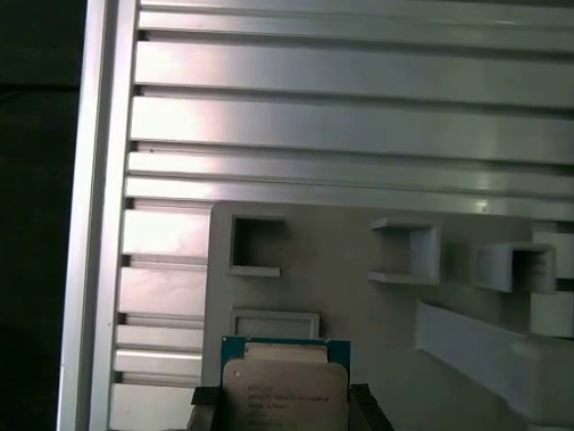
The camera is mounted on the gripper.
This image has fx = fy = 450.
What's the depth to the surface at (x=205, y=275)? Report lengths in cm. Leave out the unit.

30.6

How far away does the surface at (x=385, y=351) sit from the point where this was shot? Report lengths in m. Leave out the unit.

0.303

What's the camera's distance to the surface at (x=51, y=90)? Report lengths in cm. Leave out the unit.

112.9

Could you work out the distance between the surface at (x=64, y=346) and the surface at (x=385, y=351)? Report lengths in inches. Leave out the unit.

8.6

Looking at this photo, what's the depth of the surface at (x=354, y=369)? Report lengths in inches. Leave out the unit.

11.8

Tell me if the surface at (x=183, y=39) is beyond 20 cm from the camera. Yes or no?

yes

